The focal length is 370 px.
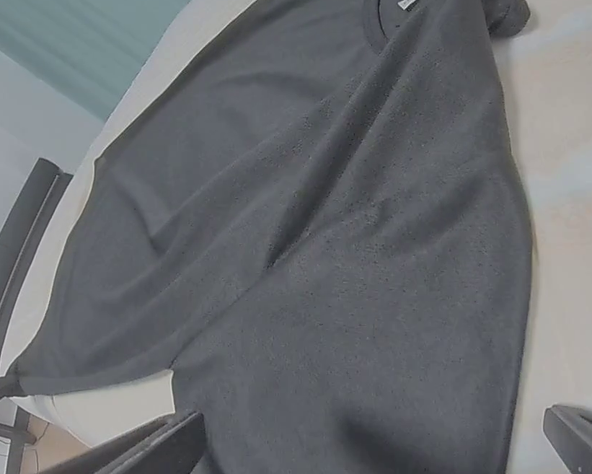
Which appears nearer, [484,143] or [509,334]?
[509,334]

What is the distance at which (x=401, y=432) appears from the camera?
0.101m

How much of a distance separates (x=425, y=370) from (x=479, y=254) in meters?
0.039

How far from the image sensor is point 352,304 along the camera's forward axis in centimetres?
13.2

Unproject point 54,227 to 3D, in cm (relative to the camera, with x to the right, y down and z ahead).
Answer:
(-57.8, -2.0, 83.1)

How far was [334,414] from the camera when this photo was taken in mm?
115

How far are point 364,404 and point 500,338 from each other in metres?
0.047

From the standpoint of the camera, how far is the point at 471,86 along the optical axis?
0.137 m

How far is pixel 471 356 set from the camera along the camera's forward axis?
0.096m

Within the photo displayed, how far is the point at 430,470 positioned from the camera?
0.092m

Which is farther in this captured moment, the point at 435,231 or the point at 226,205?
the point at 226,205

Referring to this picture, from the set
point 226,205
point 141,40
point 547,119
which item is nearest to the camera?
point 547,119

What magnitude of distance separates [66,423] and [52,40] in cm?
252.4

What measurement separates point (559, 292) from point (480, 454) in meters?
0.052

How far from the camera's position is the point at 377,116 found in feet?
0.561

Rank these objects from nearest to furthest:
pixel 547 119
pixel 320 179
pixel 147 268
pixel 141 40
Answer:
pixel 547 119 < pixel 320 179 < pixel 147 268 < pixel 141 40

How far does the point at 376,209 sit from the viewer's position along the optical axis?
145 mm

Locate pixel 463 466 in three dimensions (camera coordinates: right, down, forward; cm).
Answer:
(4.5, 6.5, 8.8)

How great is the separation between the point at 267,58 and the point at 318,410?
30.8cm

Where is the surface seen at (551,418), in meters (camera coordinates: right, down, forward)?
(0.064, 0.048, 0.076)

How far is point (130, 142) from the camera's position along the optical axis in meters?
0.554

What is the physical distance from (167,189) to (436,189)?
269 mm

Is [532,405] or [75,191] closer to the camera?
[532,405]
